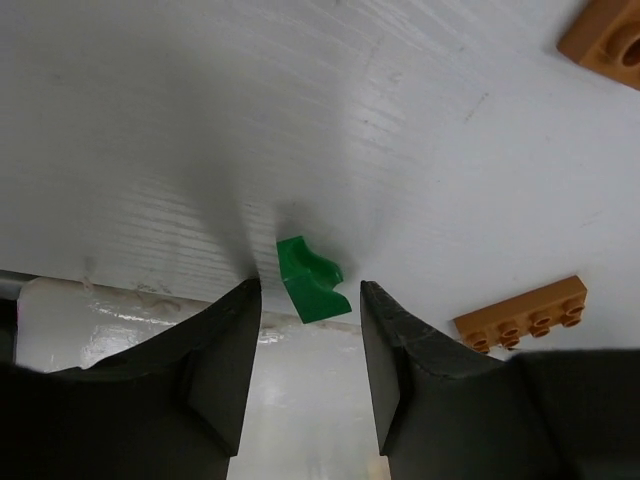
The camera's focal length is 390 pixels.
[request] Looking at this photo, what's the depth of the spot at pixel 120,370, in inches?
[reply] Roughly 2.6 in from the viewpoint.
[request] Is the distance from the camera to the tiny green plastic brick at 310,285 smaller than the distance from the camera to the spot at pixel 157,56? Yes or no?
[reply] No.
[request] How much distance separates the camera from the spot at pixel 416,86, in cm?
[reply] Close to 9.8 cm.
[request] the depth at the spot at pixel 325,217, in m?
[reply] Around 0.128 m.
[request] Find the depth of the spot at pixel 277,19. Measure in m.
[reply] I'd estimate 0.081 m.
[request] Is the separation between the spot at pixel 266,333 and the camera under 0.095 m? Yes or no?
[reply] No.
